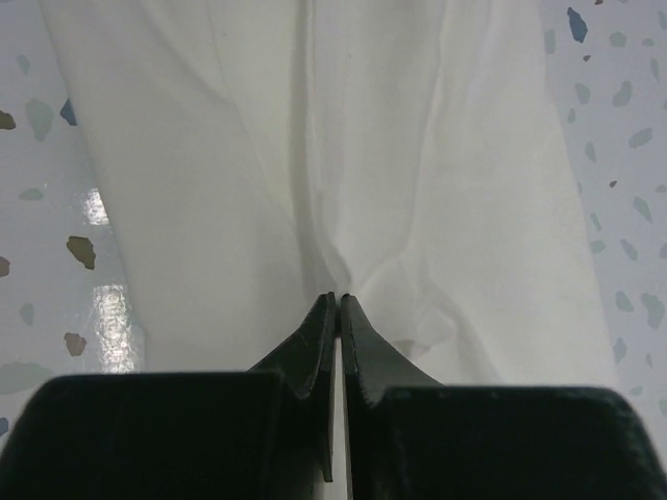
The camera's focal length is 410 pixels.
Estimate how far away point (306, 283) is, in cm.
18.3
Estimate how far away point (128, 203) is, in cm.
17.3
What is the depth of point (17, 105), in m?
0.164
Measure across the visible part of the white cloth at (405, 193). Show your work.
True size ≈ 23.6 cm
Edge pixels: (101, 193), (575, 193)
Size in the image = 575 − 101 = 474 px
